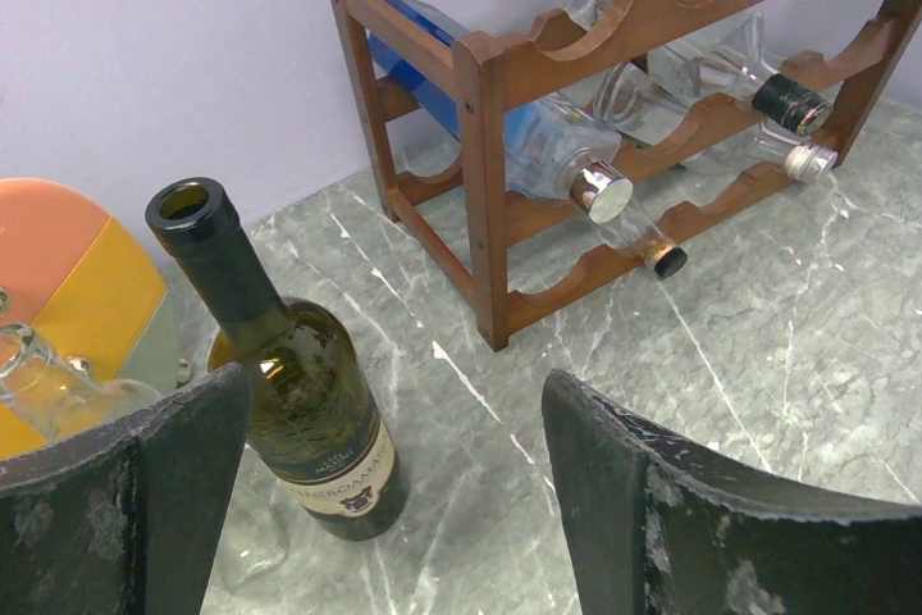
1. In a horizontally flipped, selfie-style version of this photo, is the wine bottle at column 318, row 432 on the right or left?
right
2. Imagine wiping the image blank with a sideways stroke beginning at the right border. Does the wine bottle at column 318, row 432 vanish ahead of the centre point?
no
